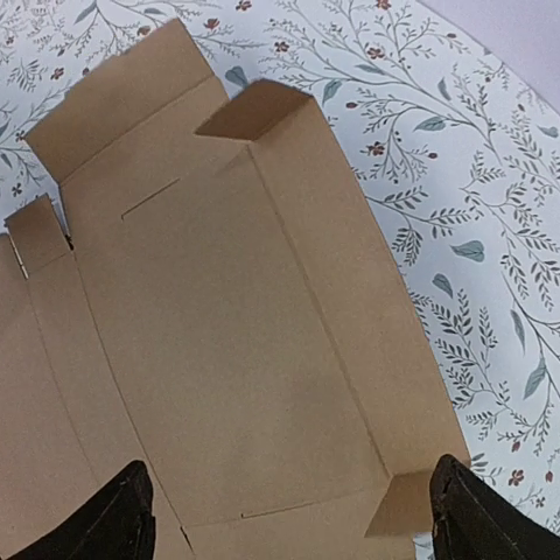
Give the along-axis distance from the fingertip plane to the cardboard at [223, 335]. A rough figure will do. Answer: 7 in
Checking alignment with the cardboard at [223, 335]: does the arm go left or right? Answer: left
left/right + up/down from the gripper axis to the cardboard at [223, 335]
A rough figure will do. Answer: left: 2 in and down: 3 in
